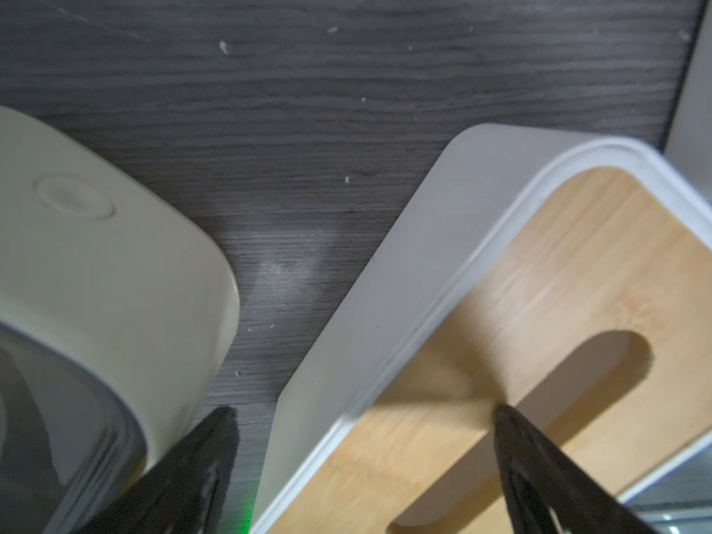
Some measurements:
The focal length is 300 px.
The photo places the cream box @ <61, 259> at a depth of 7.0 cm.
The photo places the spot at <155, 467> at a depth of 7.1 cm.
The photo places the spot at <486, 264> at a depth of 7.0 cm.
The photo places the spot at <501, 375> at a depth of 8.7 cm.
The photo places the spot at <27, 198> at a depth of 7.4 cm.
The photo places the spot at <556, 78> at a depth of 10.7 cm.
